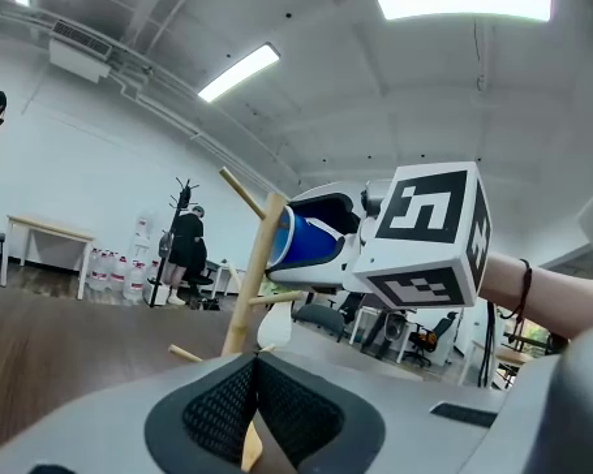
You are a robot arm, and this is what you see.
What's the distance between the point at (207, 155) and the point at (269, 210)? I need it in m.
3.879 m.

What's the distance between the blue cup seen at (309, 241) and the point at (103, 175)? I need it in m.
3.341 m.

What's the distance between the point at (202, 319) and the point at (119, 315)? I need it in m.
0.281 m.

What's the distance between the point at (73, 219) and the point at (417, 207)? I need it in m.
3.426 m.

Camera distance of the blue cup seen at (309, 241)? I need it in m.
0.220 m.

